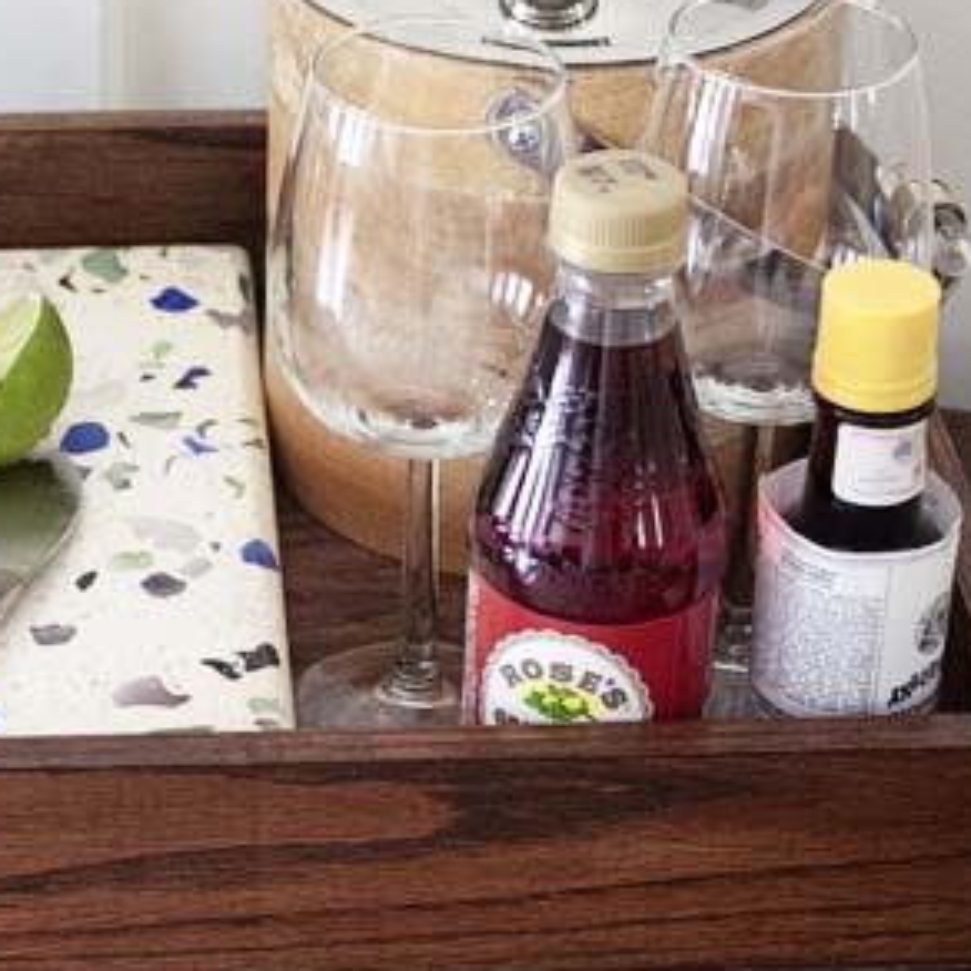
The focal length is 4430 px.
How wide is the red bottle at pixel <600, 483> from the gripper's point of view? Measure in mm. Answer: Approximately 63 mm.
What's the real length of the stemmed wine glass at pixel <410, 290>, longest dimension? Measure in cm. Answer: Roughly 19.7 cm.
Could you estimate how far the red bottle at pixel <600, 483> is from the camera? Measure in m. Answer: I'd say 1.188 m.
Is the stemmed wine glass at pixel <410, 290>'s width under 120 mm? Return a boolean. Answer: True
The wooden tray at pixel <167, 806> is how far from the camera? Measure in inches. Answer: Somewhere near 46.8 in.
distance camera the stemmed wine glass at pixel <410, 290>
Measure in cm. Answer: The stemmed wine glass at pixel <410, 290> sits about 122.1 cm away.
